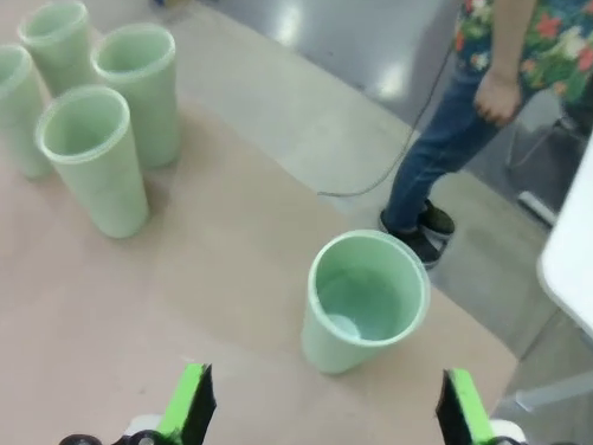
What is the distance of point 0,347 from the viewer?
0.41 metres

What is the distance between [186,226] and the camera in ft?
1.59

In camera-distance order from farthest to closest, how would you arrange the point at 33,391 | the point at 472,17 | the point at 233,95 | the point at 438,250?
the point at 233,95
the point at 438,250
the point at 472,17
the point at 33,391

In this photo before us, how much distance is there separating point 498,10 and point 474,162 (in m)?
1.10

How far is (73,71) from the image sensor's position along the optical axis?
442 millimetres

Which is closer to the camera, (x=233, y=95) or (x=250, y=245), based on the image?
(x=250, y=245)

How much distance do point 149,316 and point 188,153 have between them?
217 mm

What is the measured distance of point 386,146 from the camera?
168.8cm

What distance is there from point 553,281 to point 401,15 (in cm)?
206.3

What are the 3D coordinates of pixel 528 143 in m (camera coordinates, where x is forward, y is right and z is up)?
(1.701, 1.023, 0.357)

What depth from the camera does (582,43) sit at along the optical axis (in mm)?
607

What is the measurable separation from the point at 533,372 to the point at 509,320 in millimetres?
198

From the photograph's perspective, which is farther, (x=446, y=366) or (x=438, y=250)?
(x=438, y=250)

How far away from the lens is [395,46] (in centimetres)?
201.1

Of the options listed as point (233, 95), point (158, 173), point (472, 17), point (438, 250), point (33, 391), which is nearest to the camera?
point (33, 391)

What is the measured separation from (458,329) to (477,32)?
58.2 cm

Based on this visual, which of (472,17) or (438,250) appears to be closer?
(472,17)

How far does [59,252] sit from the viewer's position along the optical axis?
1.556 feet

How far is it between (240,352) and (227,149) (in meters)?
0.26

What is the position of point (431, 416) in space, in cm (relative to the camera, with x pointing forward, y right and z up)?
(37.8, 13.3, -18.7)

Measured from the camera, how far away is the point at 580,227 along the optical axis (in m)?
0.54

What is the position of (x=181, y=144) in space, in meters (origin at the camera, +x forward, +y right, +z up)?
(0.547, -0.150, 0.103)

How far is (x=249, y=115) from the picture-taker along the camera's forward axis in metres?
1.76
